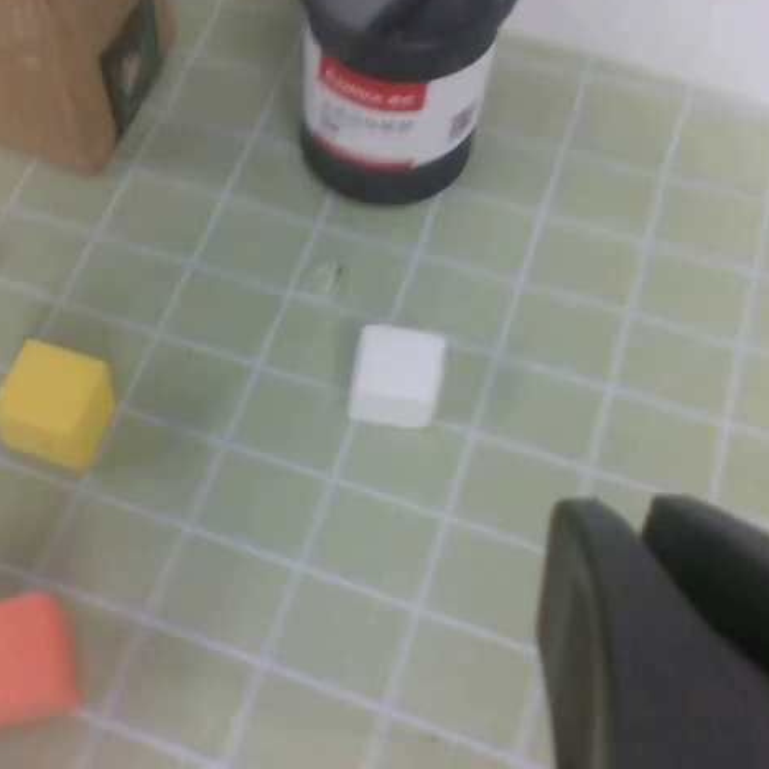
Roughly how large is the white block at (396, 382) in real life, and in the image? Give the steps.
Actual size ≈ 4.2 cm
Opposite edges: (390, 425), (405, 329)
Size in the image = √((405 - 390)² + (425 - 329)²) = 97 px
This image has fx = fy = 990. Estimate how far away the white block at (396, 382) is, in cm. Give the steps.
Distance = focal length · actual size / size in the image = 990 · 4.2 / 97 = 42.9 cm
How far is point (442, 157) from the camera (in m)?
0.453
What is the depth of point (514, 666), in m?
0.377
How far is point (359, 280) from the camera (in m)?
0.469
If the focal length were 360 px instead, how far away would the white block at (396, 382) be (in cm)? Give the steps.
Distance = focal length · actual size / size in the image = 360 · 4.2 / 97 = 15.6 cm
